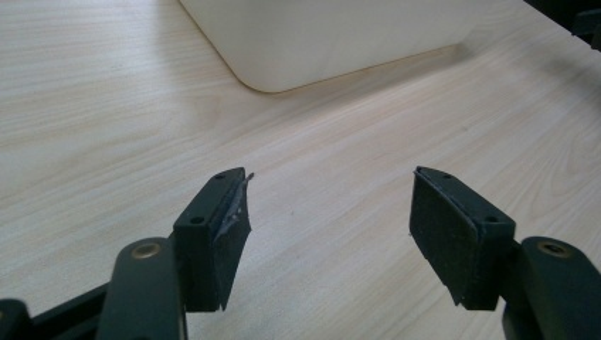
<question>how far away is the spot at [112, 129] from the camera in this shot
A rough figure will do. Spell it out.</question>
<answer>One hundred seventy-two millimetres.</answer>
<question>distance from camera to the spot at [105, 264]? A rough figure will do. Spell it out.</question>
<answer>One hundred thirty-six millimetres.</answer>
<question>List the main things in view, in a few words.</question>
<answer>Black gripper jaws, a cream-white container, a light wood-grain surface</answer>
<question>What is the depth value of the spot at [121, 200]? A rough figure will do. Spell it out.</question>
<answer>One hundred fifty-two millimetres.</answer>
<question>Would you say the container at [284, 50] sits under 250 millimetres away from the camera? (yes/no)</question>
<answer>Yes.</answer>
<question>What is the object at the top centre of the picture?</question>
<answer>It is a cream-white, smooth-sided object with a rounded corner, like a box or tray, partly out of frame.</answer>
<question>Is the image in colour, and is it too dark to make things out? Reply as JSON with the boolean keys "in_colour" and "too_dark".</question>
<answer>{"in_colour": true, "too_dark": false}</answer>
